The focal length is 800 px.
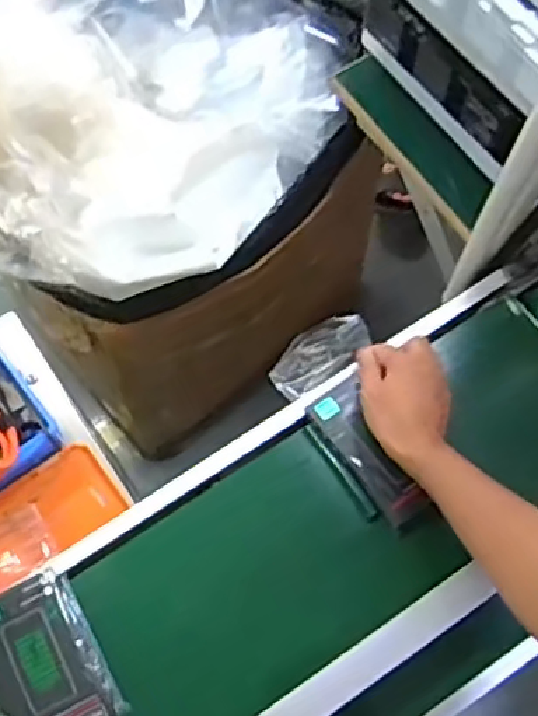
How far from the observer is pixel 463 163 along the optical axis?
2.988ft

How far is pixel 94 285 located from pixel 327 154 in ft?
1.095

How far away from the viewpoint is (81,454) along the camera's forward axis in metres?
0.791

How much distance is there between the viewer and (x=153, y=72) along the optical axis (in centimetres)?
117.2

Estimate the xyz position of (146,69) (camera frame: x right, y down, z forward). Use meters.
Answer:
(-0.173, -0.403, 1.170)

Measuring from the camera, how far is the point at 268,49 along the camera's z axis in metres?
1.118

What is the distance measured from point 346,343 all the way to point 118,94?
534 mm

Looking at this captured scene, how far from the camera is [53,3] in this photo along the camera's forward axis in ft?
3.756

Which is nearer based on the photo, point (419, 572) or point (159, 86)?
point (419, 572)

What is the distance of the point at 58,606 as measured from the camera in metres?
0.653

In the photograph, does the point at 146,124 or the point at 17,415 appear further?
the point at 146,124

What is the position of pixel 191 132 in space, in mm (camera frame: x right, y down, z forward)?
(-105, -301, 1112)

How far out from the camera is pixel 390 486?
26.98 inches

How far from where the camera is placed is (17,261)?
3.364 ft

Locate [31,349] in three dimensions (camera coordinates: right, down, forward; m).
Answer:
(-0.249, -0.008, 0.843)

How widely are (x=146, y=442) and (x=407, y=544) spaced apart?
0.856 metres

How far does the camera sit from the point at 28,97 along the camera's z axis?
1018mm

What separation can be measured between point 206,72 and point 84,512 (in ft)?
2.194

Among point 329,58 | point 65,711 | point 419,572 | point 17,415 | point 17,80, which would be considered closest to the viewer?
point 65,711

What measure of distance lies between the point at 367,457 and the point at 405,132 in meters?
0.416

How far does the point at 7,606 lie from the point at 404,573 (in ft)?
1.107

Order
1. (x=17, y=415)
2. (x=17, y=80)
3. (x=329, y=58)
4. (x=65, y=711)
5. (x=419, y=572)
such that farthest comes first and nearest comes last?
(x=329, y=58), (x=17, y=80), (x=17, y=415), (x=419, y=572), (x=65, y=711)
